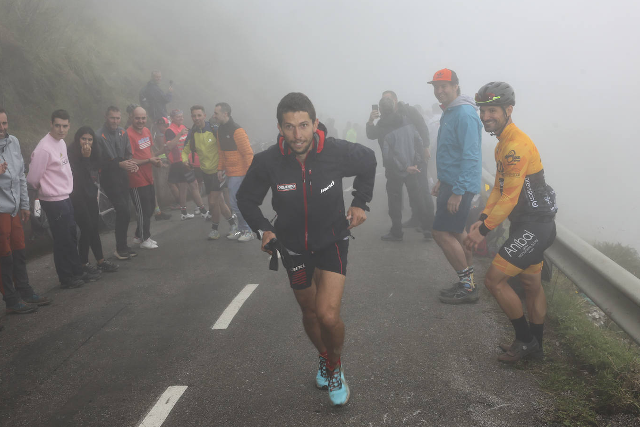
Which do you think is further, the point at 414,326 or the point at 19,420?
the point at 414,326

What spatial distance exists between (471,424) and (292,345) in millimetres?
1884

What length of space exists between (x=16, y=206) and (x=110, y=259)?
2498 mm

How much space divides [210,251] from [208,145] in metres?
1.91

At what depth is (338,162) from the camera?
12.2ft

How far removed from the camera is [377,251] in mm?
8336

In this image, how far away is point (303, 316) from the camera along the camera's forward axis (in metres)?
3.92

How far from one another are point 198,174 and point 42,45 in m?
7.28

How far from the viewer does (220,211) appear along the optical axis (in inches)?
390

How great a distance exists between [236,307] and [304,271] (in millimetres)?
2390

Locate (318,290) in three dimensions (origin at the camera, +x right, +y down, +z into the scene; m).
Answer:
(-0.01, 0.53, 3.70)

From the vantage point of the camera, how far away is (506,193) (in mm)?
4053

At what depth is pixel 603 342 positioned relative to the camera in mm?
4275

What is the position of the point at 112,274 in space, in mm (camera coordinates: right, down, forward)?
(-2896, 848, 7604)

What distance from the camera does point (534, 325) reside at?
13.9 feet

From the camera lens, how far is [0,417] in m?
3.80

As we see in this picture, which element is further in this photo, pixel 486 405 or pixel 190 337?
pixel 190 337

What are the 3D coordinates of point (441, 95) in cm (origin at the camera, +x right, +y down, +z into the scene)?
(133, -129, 595)

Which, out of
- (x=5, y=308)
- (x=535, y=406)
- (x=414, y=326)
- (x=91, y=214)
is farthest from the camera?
(x=91, y=214)

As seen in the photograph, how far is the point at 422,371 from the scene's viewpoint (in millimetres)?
4124

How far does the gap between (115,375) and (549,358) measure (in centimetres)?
343

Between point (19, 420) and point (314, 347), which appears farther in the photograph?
point (314, 347)

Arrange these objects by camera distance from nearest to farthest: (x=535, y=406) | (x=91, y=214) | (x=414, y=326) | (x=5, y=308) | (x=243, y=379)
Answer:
(x=535, y=406) < (x=243, y=379) < (x=414, y=326) < (x=5, y=308) < (x=91, y=214)
